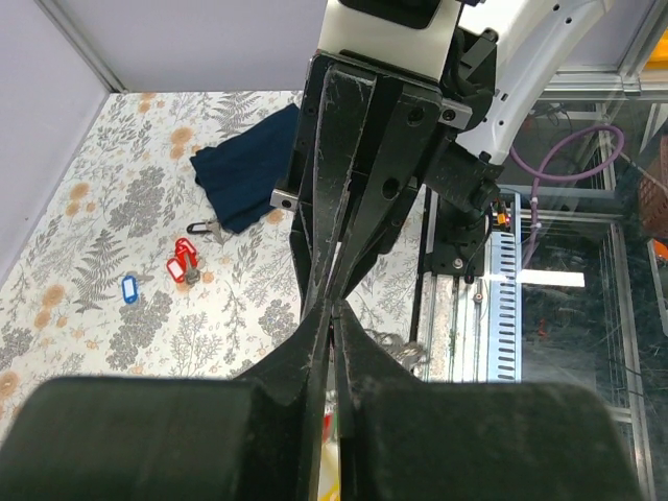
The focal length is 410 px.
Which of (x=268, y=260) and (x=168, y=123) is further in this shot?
(x=168, y=123)

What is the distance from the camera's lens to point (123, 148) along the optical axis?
804 mm

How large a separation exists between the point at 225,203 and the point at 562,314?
52.1 centimetres

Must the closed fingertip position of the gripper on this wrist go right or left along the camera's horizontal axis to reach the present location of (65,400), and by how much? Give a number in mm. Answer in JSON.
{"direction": "left", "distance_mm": 19}

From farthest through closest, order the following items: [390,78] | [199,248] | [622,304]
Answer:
[199,248]
[622,304]
[390,78]

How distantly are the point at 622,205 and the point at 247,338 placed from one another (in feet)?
1.86

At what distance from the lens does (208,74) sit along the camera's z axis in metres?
0.85

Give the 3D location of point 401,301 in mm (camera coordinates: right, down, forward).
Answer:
(90, 63, 565)

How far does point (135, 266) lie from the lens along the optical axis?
67.0 cm

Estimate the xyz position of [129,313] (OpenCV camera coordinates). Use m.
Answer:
(-0.323, 0.090, 0.632)

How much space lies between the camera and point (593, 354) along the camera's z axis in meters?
0.49

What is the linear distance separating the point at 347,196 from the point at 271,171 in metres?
0.52

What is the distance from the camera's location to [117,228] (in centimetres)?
71.3

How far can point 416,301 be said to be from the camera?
565 millimetres

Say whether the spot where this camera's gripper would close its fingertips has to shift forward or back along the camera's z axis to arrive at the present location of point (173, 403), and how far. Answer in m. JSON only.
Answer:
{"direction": "back", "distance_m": 0.115}

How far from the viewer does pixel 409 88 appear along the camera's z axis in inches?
7.02

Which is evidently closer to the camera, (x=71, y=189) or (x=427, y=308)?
(x=427, y=308)

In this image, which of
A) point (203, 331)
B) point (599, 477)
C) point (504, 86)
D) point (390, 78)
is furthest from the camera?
point (203, 331)

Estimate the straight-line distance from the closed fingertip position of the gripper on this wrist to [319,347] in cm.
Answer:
5.0

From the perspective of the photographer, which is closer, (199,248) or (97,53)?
(199,248)

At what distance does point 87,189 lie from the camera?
0.77 metres

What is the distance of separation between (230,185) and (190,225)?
0.315ft

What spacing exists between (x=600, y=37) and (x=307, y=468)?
0.81m

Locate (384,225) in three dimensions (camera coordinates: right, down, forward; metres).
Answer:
(0.026, -0.016, 0.223)

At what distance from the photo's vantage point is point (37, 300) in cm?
67.6

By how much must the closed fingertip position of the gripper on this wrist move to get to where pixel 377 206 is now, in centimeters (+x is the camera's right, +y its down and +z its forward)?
(2.2, -4.1, 3.6)

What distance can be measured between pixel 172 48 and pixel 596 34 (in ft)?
2.52
